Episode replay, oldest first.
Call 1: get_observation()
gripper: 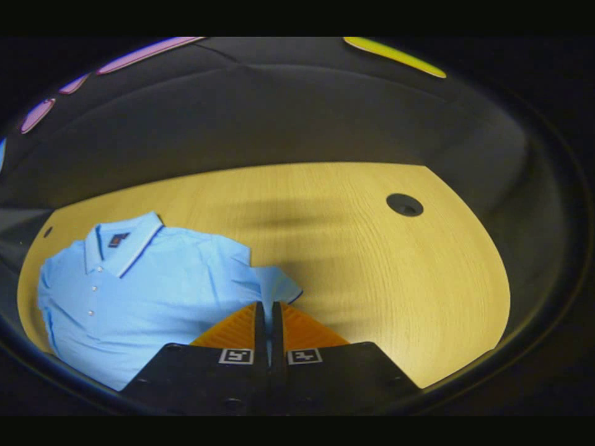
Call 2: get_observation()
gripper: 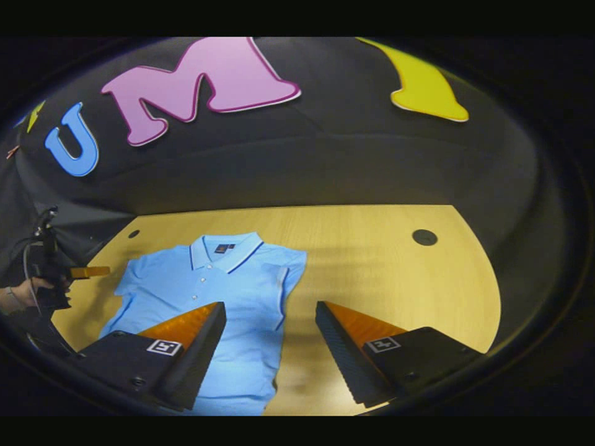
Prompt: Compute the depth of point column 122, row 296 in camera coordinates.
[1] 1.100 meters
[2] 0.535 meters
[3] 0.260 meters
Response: 3

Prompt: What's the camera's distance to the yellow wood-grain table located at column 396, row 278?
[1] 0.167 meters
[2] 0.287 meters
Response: 2

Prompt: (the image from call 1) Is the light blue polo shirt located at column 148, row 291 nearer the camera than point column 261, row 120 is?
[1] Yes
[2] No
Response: 1

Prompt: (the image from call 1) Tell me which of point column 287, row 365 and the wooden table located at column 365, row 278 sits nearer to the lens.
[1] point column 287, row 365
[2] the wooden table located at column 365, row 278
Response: 1

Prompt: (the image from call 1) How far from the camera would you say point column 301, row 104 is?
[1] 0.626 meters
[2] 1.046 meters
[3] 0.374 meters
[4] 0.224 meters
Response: 4

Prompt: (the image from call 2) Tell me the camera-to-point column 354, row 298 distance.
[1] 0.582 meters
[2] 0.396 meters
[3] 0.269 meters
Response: 3

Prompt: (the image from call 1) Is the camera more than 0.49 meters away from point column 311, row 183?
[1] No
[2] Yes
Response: 1

